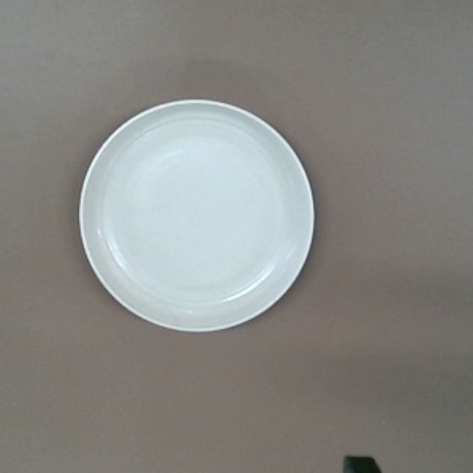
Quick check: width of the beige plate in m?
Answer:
0.199m
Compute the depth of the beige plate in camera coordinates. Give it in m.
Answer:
0.538m
